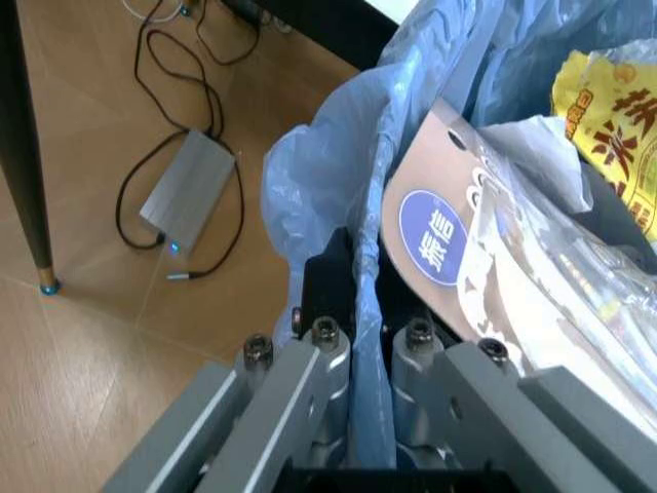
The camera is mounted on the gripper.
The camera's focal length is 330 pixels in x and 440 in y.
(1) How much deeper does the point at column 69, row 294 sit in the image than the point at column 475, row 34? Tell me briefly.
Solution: Around 538 millimetres, I think.
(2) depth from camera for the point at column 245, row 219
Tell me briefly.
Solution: It's 954 millimetres away.
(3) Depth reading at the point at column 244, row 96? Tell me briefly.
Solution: About 1080 millimetres from the camera.
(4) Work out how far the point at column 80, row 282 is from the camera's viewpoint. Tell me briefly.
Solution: Roughly 746 millimetres.
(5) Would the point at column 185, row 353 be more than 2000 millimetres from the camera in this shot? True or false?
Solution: false
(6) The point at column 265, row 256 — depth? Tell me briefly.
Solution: Approximately 945 millimetres.
